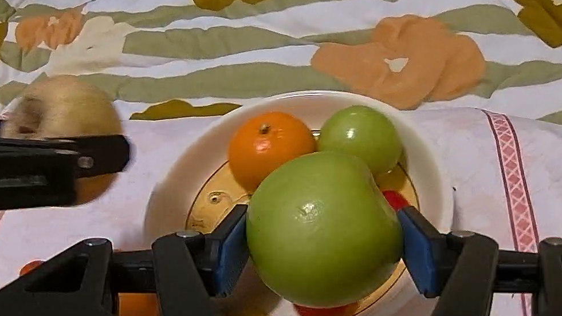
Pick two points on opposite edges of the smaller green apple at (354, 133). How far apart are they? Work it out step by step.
Real size: about 5.5 cm
Edges: (327, 119), (402, 158)
Size in the image = sqrt((402 - 327)^2 + (158 - 119)^2) = 85 px
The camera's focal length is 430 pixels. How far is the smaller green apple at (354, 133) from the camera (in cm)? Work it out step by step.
Distance from the camera = focal length * real size / size in the image = 430 * 5.5 / 85 = 27.8 cm
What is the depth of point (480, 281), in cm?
7.4
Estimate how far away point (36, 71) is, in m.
0.893
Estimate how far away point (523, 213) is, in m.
0.260
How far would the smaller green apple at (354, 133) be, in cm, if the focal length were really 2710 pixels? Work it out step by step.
Distance from the camera = focal length * real size / size in the image = 2710 * 5.5 / 85 = 175.4 cm
